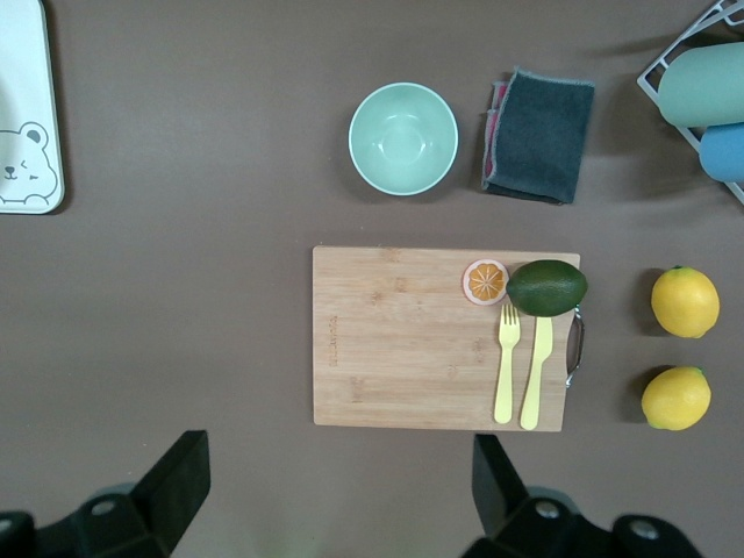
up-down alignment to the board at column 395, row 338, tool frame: Down: 6.1 cm.
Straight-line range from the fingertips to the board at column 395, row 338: 41.3 cm.
